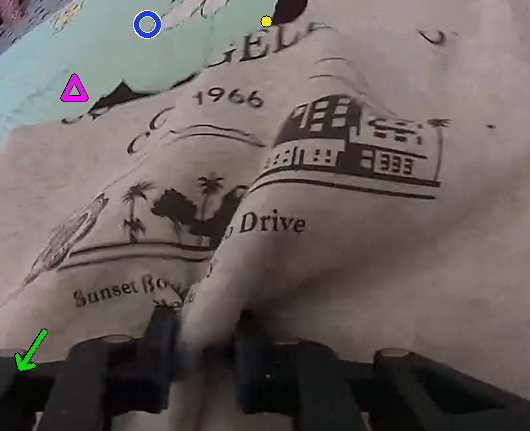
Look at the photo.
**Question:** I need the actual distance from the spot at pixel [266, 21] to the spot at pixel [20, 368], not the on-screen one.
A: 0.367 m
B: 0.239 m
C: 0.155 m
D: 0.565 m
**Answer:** A: 0.367 m

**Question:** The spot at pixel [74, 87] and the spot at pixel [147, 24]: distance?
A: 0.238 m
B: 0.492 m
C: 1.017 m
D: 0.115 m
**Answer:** D: 0.115 m

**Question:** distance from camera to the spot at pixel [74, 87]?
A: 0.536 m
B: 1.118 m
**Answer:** A: 0.536 m

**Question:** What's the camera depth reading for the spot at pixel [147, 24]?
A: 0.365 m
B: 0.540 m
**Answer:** B: 0.540 m

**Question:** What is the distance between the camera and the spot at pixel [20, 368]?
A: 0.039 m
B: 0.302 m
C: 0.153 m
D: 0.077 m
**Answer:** D: 0.077 m

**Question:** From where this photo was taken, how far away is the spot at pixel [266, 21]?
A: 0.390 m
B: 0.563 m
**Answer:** A: 0.390 m

